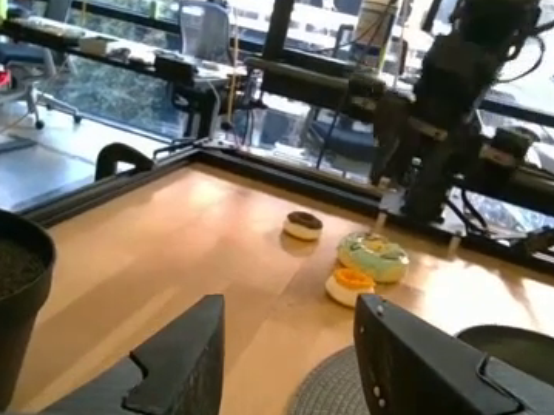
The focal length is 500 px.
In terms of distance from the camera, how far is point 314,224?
2.105 feet

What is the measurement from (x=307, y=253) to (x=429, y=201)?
0.248 m

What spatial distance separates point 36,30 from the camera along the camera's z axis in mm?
1988

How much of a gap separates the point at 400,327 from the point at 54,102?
150.49 inches

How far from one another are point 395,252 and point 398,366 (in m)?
0.520

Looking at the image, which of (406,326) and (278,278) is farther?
(278,278)

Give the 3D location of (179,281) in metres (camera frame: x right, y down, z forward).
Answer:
(-0.092, 0.070, 0.464)

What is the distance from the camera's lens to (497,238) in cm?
74.4

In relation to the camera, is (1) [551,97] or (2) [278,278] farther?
(1) [551,97]

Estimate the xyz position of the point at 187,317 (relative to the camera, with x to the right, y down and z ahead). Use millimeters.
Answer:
(-16, 19, 87)

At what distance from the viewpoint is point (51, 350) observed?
0.332m

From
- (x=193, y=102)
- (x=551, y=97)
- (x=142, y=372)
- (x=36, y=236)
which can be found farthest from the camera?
(x=551, y=97)

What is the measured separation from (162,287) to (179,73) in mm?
1660

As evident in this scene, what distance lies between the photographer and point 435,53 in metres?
0.483

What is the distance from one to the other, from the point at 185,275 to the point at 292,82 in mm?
786

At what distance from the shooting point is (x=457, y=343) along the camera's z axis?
83 millimetres

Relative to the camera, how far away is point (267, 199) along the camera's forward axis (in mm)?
735

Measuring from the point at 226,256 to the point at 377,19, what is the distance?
3.726 feet

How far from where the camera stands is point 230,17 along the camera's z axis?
3031mm

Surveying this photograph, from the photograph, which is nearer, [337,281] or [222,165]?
[337,281]

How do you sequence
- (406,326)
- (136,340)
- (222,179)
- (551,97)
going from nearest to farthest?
(406,326)
(136,340)
(222,179)
(551,97)

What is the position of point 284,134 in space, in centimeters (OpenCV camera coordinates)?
(3.4, -37.4, 263.1)

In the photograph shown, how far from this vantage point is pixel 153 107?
3.334 metres
